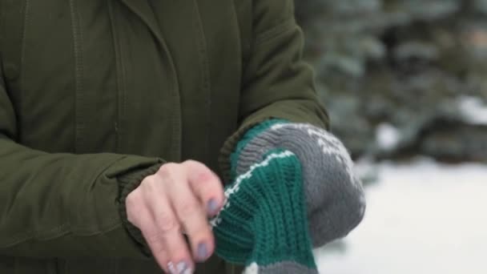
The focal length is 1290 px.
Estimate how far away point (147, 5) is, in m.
1.474
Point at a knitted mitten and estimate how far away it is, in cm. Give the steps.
Location: (317, 175)
Edges: (261, 123), (359, 221)
Span in the image = √((359 − 261)² + (221 − 123)²) = 139 px
True span ≈ 14.0 cm
Depth = focal length × true span ÷ span in the image = 1290 × 14.0 ÷ 139 = 129.9 cm
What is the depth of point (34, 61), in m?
1.431
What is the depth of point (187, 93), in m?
1.511
